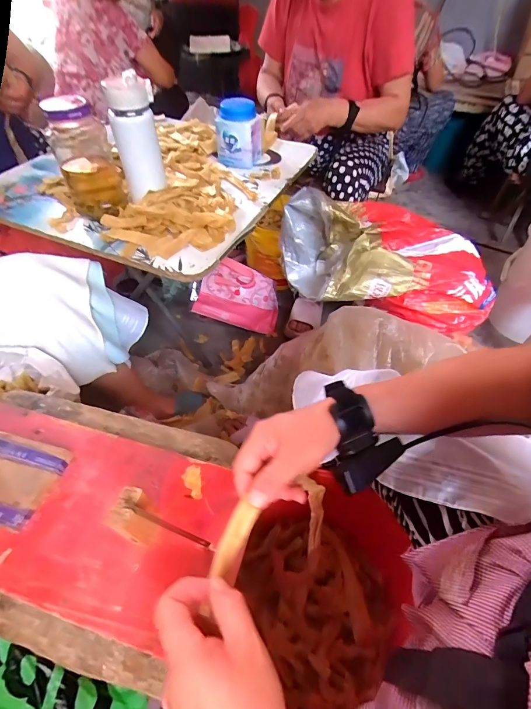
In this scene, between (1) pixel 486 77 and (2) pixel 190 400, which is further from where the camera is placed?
(1) pixel 486 77

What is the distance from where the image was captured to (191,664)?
208 millimetres

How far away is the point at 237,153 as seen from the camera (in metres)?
0.77

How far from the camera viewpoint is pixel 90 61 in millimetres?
1288

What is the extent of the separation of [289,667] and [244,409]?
1.765 feet

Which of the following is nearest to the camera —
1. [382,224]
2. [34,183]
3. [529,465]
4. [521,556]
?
[521,556]

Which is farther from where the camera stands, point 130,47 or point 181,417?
point 130,47

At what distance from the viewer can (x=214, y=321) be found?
1.10 m

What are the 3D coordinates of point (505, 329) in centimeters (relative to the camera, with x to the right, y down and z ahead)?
(75.2, -7.9, 108.9)

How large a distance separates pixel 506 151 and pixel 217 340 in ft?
3.87

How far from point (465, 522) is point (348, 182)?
0.81 meters

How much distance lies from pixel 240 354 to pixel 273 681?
88.4cm

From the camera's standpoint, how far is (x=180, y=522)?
35.6 cm

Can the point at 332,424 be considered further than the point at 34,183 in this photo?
No

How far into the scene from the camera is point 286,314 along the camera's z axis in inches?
49.43

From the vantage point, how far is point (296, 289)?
38.04 inches

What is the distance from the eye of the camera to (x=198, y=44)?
2022mm

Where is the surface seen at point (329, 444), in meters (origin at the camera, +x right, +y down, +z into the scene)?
(0.058, 0.082, 0.318)

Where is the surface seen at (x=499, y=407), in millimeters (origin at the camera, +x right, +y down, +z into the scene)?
(209, 47, 310)

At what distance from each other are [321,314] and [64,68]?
1.33 m

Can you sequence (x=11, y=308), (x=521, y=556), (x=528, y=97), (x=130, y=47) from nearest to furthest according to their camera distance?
(x=521, y=556), (x=11, y=308), (x=528, y=97), (x=130, y=47)

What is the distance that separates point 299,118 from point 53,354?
0.83 m

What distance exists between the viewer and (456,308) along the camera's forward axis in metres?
0.86
